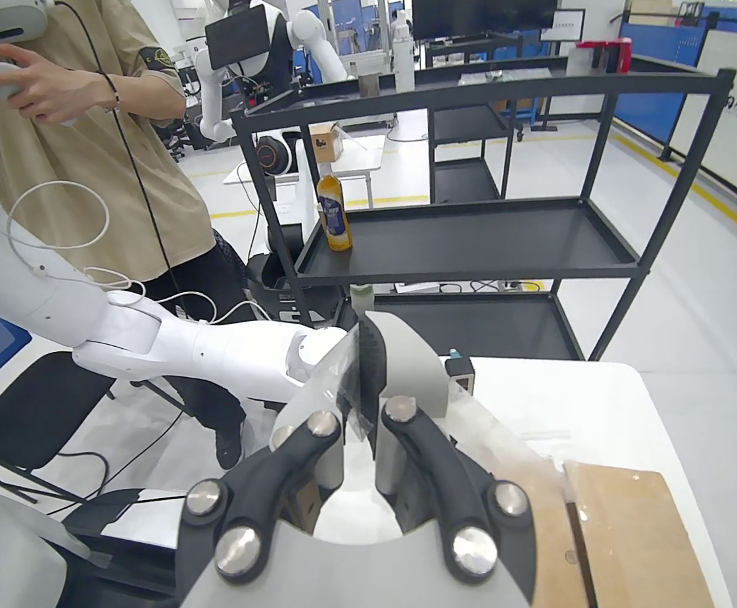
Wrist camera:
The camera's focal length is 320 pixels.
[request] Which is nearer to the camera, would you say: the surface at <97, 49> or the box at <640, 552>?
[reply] box at <640, 552>
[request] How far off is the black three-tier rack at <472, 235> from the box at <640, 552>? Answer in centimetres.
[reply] 68.3
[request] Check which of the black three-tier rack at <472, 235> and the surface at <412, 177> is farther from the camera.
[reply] surface at <412, 177>
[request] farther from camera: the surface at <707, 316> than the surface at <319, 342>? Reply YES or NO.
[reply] YES.
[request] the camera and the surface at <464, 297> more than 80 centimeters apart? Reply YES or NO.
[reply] YES.
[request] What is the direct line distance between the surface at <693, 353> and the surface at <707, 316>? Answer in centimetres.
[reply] 28.9
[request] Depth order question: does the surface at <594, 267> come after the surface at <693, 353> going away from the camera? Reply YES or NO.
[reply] NO.
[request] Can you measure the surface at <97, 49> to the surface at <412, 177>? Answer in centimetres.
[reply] 229.0
